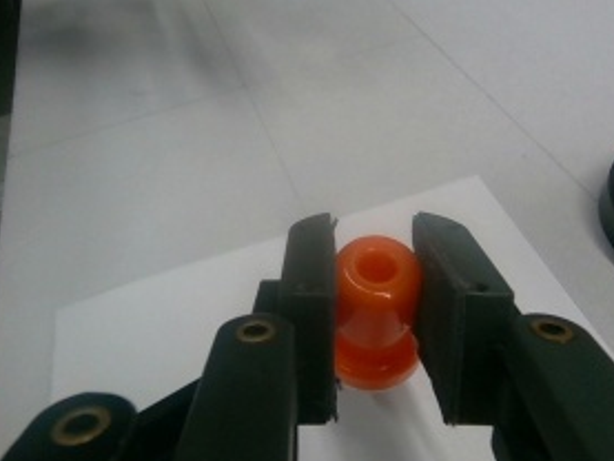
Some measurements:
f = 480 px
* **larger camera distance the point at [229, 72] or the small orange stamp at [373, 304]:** point at [229, 72]
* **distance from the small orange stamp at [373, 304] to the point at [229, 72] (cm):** 18.4
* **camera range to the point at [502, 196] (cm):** 16.4
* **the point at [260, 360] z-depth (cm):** 6.2
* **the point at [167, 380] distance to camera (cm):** 13.8
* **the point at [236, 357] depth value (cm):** 6.2
